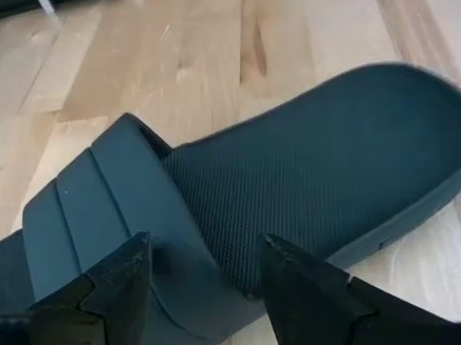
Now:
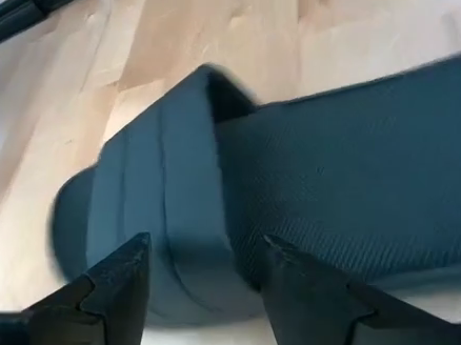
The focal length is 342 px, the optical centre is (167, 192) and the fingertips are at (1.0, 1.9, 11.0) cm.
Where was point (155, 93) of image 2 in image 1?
[96, 129]
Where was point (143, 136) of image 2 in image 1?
[82, 181]
